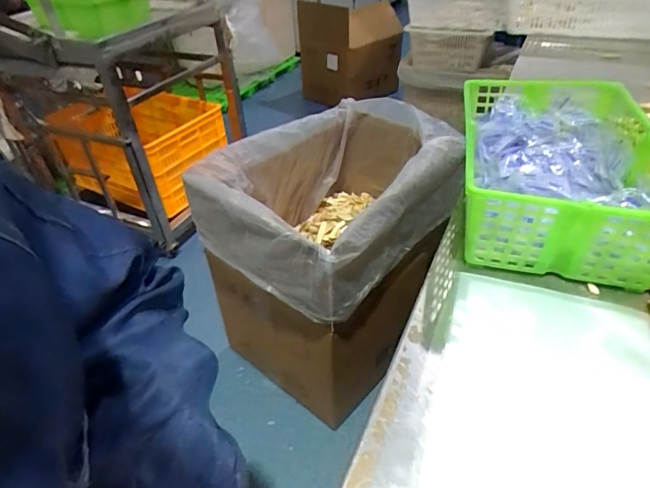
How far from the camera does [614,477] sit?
0.308 m

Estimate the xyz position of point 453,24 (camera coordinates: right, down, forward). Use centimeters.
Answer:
(50.9, -87.1, 171.7)

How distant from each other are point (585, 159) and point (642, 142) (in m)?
0.065

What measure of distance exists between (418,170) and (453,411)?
1.977 ft

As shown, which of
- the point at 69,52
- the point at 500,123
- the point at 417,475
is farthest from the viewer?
the point at 69,52

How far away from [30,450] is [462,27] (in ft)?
6.388

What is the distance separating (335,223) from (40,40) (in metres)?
1.076

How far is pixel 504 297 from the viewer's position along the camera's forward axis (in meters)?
0.443

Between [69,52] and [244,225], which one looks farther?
[69,52]

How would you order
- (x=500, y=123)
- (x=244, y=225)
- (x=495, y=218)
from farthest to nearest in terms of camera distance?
(x=244, y=225), (x=500, y=123), (x=495, y=218)

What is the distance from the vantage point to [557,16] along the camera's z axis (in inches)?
43.93

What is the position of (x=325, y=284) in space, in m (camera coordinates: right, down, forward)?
(0.002, 0.071, 0.748)

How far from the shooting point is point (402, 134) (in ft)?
3.675

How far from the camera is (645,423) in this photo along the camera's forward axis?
0.339 m

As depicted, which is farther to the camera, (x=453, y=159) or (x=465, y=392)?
(x=453, y=159)

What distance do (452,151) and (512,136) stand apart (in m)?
0.341

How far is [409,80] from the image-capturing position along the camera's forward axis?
1.992m

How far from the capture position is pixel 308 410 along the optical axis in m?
1.126

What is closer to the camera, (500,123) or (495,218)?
(495,218)

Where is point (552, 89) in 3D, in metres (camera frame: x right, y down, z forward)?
(0.334, -0.227, 0.635)

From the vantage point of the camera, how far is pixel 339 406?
3.471 ft

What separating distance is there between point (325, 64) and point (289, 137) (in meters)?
1.741

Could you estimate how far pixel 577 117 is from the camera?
0.597 metres
